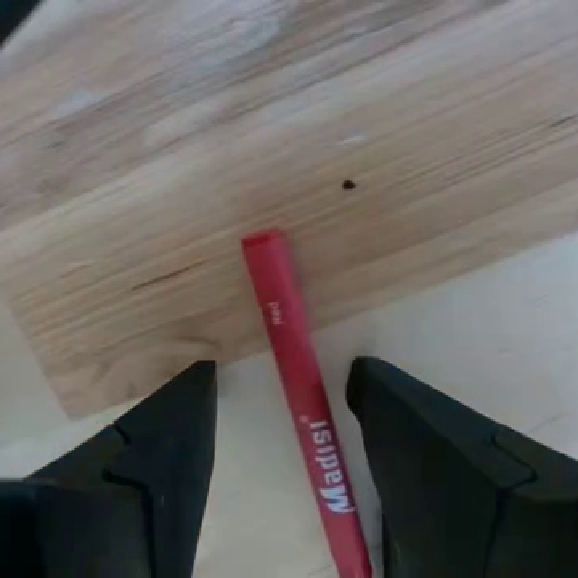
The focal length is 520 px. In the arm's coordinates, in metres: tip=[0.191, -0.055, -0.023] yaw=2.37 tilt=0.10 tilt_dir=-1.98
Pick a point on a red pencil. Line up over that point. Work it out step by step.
Red pencil: at (281, 320)
Going straight down, the gripper lands at: (292, 384)
Gap right in the image: about -0.003 m
Gap up in the image: about 0.018 m
Image right, in the arm's axes = (cos(yaw), sin(yaw)) = (cos(2.37), sin(2.37)) = (-0.717, 0.697)
Image up, in the arm's axes = (-sin(yaw), cos(yaw)) = (-0.697, -0.717)
Move = gap right * image right + gap up * image up = -0.003 * (-0.717, 0.697) + 0.018 * (-0.697, -0.717) = (-0.010, -0.015) m
New position = tip + move = (0.191, -0.055) + (-0.010, -0.015) = (0.181, -0.070) m
Distance to move = sqrt((-0.010)^2 + (-0.015)^2) = 0.018 m
Lined up before the move (within 0.02 m)? 0.018 < 0.02, so yes
